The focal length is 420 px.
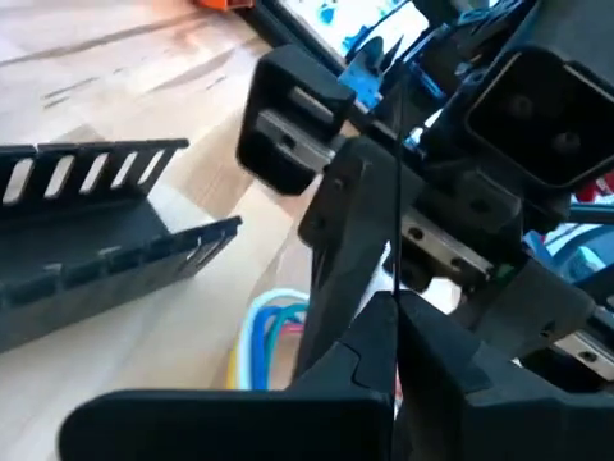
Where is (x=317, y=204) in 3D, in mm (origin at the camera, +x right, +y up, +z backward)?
(5, 11, -167)

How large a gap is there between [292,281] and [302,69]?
0.138 m

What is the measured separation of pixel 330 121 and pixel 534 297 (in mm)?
99

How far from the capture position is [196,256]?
188 millimetres

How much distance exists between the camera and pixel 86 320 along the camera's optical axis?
0.562 ft

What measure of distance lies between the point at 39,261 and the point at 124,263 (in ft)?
0.123

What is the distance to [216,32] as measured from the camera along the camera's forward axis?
1.243 ft

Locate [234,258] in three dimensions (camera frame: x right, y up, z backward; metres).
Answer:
(-0.041, -0.016, -0.241)

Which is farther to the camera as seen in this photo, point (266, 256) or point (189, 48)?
point (189, 48)

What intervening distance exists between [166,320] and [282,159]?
9.0cm

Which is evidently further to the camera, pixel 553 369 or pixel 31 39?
pixel 31 39

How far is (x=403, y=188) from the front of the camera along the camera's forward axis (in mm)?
146

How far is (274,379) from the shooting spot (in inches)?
8.28

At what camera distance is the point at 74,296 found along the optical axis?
148 mm

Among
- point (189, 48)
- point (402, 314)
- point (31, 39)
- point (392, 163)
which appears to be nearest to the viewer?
point (402, 314)

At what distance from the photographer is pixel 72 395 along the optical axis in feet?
0.503

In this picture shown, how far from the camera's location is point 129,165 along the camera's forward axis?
19.4 centimetres

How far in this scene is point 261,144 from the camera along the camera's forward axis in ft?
0.579

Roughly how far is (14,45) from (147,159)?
10.0 cm

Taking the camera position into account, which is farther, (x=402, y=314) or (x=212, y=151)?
(x=212, y=151)

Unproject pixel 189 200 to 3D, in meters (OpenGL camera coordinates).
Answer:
(-0.066, 0.017, -0.243)

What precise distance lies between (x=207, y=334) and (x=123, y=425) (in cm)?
17.1

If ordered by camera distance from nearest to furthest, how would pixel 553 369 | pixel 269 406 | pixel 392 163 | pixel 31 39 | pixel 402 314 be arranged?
1. pixel 269 406
2. pixel 402 314
3. pixel 392 163
4. pixel 553 369
5. pixel 31 39
